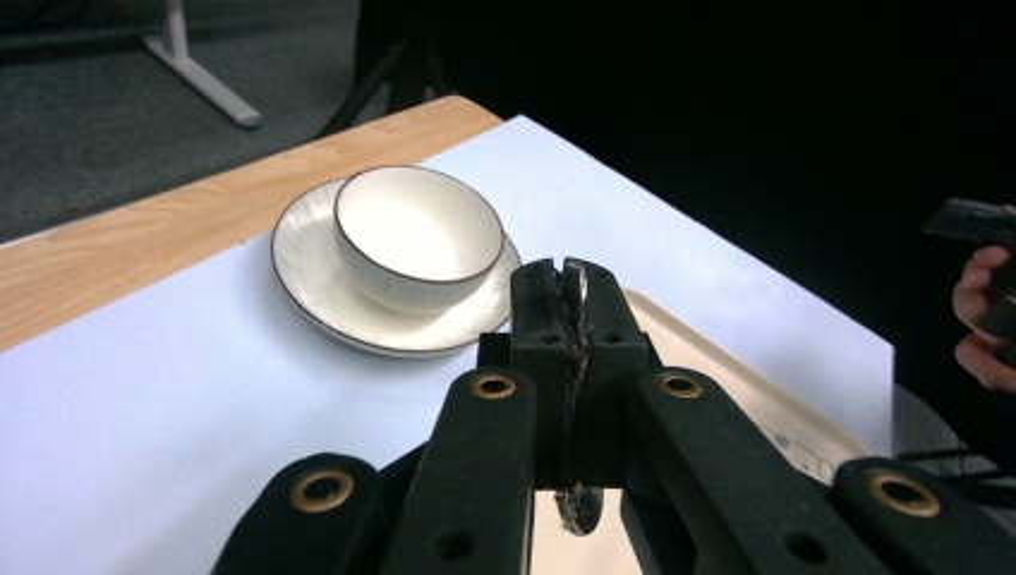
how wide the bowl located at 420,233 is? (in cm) 11.1 cm
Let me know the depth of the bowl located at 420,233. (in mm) 391 mm
